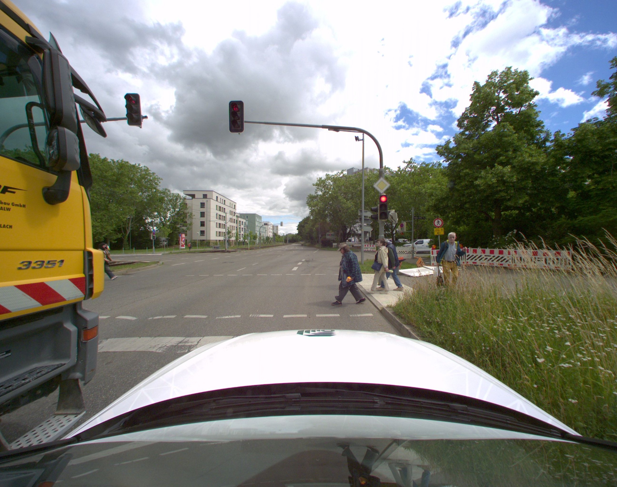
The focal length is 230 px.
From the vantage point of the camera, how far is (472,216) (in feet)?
61.7

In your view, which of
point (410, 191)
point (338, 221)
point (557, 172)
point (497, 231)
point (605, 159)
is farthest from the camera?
point (338, 221)

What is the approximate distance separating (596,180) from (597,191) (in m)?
2.43

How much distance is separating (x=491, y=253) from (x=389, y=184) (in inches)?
385

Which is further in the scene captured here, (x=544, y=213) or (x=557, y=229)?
(x=544, y=213)

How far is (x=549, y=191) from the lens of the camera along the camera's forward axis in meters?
12.2

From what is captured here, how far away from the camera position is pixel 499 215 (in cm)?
1517

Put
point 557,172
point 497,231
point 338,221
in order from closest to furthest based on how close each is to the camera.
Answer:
point 557,172, point 497,231, point 338,221

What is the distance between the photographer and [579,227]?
497 inches

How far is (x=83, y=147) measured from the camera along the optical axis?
4.64 feet

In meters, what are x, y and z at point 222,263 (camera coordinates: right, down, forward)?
(-6.83, 1.61, 17.40)

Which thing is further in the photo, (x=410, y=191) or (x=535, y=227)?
(x=410, y=191)

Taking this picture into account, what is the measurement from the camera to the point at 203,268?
574 inches

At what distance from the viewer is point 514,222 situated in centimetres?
1499

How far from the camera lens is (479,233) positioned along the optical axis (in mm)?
15971

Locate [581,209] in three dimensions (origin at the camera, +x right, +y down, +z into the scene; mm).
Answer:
(13383, -1610, 11483)

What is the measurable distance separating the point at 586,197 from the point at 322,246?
43138mm

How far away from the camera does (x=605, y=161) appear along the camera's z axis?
1095cm

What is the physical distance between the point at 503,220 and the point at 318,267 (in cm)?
1325

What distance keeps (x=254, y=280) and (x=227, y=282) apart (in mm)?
1034

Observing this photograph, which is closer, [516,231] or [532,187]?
[532,187]

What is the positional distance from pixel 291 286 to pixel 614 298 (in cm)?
689

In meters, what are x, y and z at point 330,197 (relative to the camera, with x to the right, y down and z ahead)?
(3.50, -8.59, 44.38)
